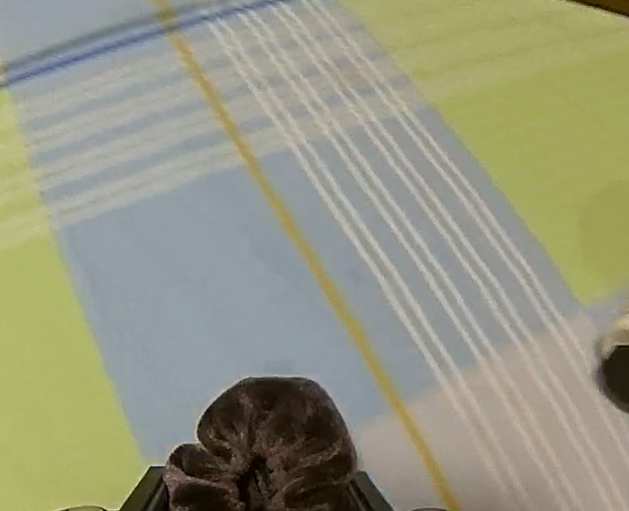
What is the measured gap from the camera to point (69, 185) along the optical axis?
8.25 inches

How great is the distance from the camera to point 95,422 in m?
0.170

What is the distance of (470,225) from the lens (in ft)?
0.719

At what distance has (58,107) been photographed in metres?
0.226

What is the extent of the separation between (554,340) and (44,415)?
15.8 centimetres

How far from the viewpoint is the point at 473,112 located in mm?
248

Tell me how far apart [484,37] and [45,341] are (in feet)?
0.717

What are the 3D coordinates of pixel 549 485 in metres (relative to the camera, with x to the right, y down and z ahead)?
(0.070, 0.065, 0.174)

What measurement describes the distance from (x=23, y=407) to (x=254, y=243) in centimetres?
8.7

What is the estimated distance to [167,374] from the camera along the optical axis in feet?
0.591

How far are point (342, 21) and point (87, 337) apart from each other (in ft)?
0.552

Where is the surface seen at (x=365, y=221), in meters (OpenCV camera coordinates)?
(0.017, -0.011, 0.215)

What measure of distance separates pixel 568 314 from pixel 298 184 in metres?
0.100

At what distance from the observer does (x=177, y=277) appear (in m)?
0.196

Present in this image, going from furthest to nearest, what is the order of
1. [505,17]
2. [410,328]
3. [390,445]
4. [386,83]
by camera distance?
[505,17] → [386,83] → [410,328] → [390,445]

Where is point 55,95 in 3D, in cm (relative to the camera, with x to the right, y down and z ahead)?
(-9.6, -6.3, 22.9)

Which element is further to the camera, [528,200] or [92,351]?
[528,200]

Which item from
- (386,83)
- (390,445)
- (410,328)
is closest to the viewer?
(390,445)

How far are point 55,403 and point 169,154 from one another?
0.094 m

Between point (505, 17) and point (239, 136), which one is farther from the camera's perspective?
point (505, 17)

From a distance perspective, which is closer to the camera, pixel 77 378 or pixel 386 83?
pixel 77 378

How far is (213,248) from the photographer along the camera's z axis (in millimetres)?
203

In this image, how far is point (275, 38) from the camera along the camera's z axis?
0.840 feet
